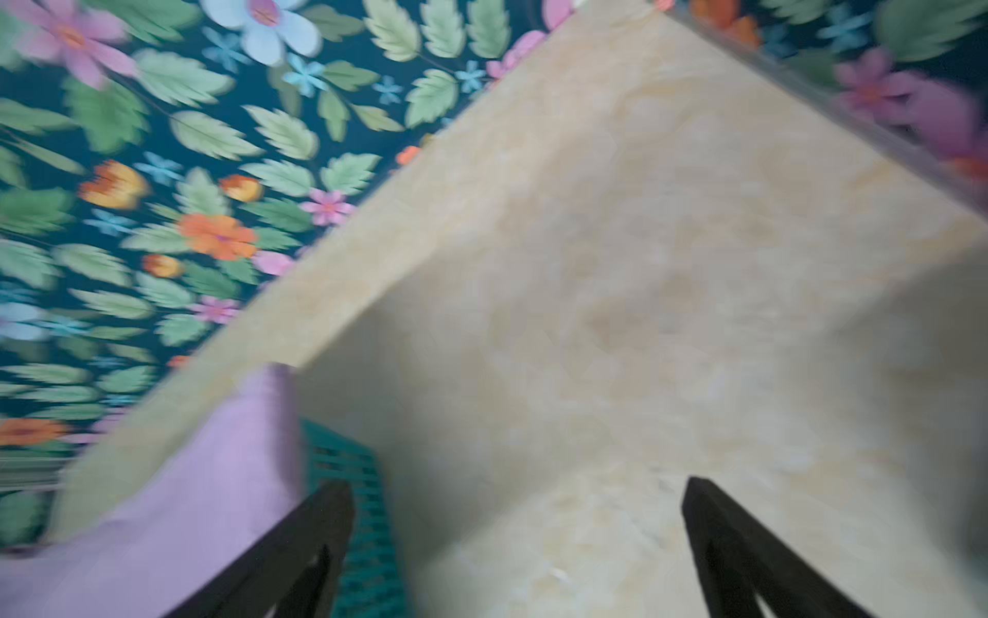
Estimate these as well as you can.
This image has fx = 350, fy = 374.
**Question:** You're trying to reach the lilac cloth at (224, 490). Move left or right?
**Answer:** Relative to the gripper, the lilac cloth at (224, 490) is on the left.

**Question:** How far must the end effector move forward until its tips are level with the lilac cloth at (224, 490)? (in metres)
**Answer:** The forward distance from the fingertips along the tool axis to the lilac cloth at (224, 490) is 0.059 m.

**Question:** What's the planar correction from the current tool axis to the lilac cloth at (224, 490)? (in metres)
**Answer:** To center the lilac cloth at (224, 490) on the tool axis, the gripper moves 0.147 m left and 0.076 m down.

